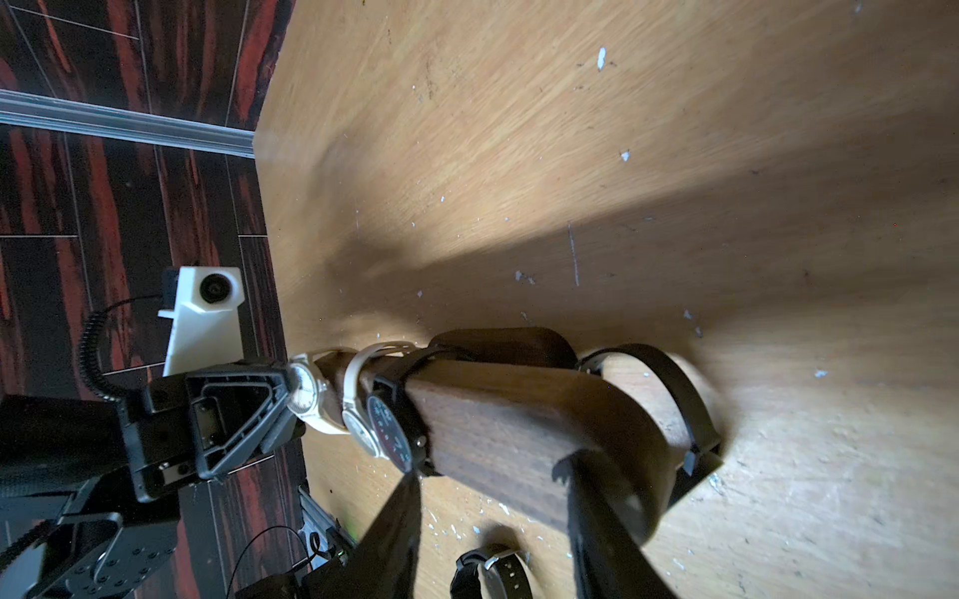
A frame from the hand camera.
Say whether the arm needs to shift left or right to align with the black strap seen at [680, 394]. Right
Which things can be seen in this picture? There are several wristwatches, a dark wooden stand, a robot arm with a white camera, and black gripper fingers.
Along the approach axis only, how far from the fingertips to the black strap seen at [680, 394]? 3.8 centimetres
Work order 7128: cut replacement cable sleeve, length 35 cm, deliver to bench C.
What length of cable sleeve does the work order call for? The work order calls for a length of 35 cm.
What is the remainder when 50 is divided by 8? Two
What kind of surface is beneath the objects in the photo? A light brown wooden tabletop
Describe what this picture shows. A gripper's view of a worn wooden table shows watches strapped around a dark wooden holder, with another robot arm nearby and a dark, red-streaked floor beyond.
